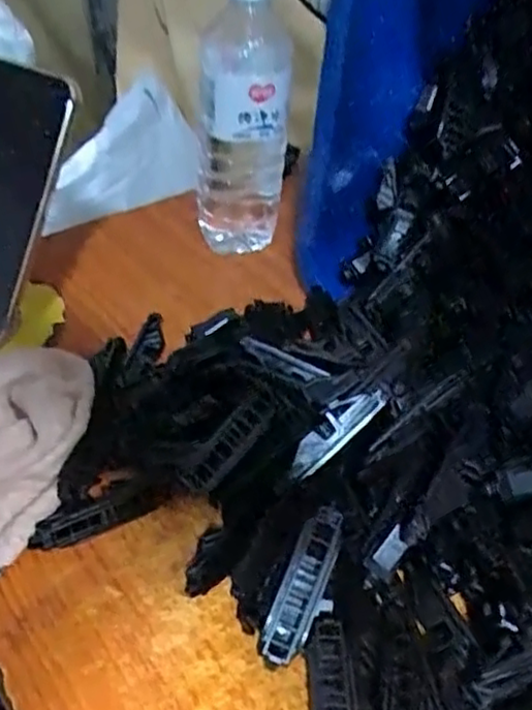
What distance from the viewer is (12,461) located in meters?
0.381

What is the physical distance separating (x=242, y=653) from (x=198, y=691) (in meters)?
0.027

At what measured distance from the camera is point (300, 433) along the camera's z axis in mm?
402

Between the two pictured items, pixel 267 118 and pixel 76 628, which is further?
pixel 267 118

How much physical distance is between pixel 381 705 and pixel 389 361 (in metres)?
0.188

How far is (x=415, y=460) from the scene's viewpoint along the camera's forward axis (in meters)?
0.358

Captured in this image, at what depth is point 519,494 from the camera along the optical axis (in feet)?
1.065

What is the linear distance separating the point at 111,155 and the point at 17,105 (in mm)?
344

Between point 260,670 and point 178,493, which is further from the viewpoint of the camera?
point 178,493

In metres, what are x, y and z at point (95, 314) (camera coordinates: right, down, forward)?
(-0.122, -0.029, 0.503)

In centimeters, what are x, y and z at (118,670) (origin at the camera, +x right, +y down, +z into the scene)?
(-6.9, 14.6, 32.8)

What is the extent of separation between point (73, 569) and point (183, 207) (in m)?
0.354

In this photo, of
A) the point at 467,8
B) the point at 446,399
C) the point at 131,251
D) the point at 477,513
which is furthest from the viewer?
the point at 131,251

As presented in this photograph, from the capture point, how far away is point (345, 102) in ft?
1.519

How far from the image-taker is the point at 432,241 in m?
0.480

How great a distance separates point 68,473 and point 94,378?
68 millimetres

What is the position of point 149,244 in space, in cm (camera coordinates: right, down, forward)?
(-9.8, -9.2, 58.9)

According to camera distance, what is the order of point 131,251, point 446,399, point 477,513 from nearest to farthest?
point 477,513, point 446,399, point 131,251

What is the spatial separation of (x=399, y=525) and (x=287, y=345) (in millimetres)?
181

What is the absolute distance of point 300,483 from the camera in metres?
0.380

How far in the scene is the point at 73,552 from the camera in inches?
14.48

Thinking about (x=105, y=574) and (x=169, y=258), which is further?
(x=169, y=258)

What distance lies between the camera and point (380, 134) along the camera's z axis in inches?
19.72
